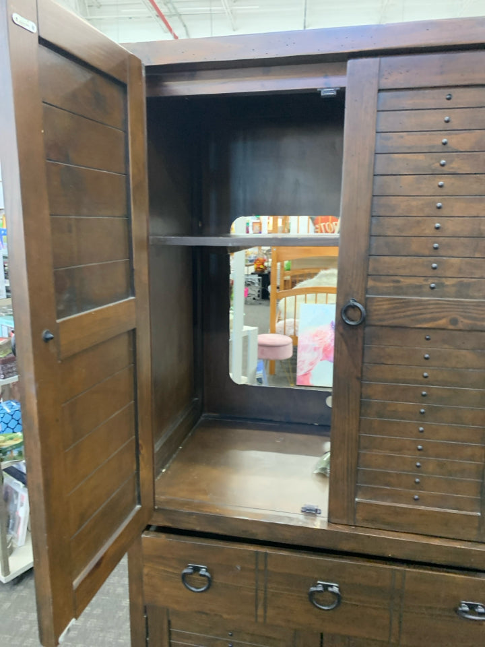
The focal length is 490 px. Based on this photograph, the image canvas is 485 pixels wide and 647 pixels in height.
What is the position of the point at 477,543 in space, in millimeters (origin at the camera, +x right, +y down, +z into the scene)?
(548, 514, 1138)

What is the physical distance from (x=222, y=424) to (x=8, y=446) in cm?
103

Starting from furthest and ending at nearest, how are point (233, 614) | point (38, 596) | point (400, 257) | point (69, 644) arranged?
1. point (69, 644)
2. point (233, 614)
3. point (400, 257)
4. point (38, 596)

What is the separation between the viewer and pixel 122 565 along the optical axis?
2137 mm

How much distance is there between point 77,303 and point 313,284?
96 cm

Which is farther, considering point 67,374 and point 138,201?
point 138,201

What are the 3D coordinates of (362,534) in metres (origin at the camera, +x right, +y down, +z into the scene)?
(0.29, 0.51, 1.17)

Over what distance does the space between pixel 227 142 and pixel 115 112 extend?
0.68 meters

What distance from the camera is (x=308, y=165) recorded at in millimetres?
1590

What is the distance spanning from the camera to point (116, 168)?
1.03 metres

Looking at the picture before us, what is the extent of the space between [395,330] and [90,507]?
2.48 ft

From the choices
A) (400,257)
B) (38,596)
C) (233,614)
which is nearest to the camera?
(38,596)

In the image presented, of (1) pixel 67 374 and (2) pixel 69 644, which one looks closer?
(1) pixel 67 374

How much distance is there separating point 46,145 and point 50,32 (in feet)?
0.59

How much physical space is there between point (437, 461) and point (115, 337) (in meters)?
0.79

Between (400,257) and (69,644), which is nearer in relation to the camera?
(400,257)

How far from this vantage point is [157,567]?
1326mm

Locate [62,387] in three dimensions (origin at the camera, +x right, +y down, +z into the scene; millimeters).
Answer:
(-320, 114, 870)

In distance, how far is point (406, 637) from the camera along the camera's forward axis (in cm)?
123

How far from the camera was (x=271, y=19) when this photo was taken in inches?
130

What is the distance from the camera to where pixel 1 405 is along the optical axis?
2.24m

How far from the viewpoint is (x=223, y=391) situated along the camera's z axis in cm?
182

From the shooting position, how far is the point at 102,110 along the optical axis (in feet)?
3.18
